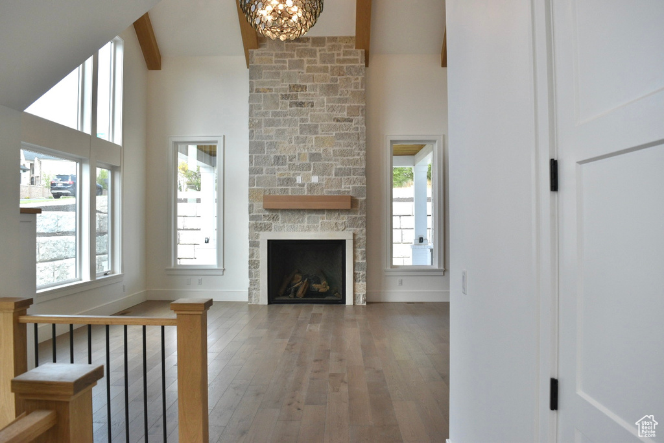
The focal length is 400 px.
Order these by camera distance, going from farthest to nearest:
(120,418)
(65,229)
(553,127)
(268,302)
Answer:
(268,302) → (65,229) → (120,418) → (553,127)

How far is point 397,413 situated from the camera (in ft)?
8.52

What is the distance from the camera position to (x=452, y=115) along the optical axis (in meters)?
2.03

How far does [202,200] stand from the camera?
6.53m

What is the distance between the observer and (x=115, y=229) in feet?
18.6

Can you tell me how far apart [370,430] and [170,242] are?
5.03 metres

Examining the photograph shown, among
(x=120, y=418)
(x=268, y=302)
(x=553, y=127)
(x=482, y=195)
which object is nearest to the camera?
(x=553, y=127)

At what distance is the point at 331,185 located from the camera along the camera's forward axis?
6082 mm

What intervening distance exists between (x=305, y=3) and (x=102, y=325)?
440 centimetres

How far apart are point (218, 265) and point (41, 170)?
2786 millimetres

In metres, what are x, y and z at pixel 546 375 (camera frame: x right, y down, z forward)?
(0.60, 0.43, 1.13)

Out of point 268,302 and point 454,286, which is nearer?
point 454,286

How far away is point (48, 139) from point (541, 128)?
480 centimetres

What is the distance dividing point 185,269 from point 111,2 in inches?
183

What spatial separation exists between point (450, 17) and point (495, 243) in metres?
1.28

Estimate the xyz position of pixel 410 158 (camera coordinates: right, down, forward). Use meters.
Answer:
(1.30, -1.04, 6.63)

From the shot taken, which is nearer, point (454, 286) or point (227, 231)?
point (454, 286)

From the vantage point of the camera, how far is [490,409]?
5.00ft

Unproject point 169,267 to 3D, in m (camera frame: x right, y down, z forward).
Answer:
(-2.60, 0.74, 6.43)

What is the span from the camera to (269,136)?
612 cm

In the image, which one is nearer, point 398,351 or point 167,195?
point 398,351

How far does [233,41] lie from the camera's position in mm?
6266

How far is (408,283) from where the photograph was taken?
6.43m
